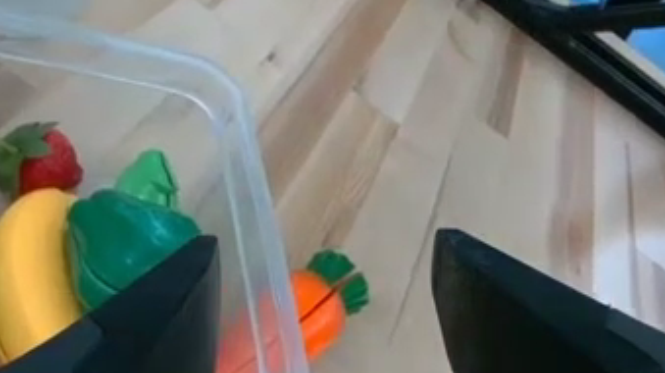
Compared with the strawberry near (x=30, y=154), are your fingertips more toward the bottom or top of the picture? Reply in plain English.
The fingertips are nearer the bottom of the picture than the strawberry near (x=30, y=154).
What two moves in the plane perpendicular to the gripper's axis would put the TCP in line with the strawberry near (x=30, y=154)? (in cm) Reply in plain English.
The sideways and vertical offset from the gripper's axis to the strawberry near (x=30, y=154) is 10.7 cm left and 3.5 cm down.
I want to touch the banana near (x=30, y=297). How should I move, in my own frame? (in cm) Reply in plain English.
That's 9.2 cm left, 6.8 cm down and 9.2 cm forward.
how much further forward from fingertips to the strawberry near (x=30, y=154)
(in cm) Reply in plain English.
14.7 cm along the approach axis.
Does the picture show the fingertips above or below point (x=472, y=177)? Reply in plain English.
In the picture, the fingertips are below point (x=472, y=177).
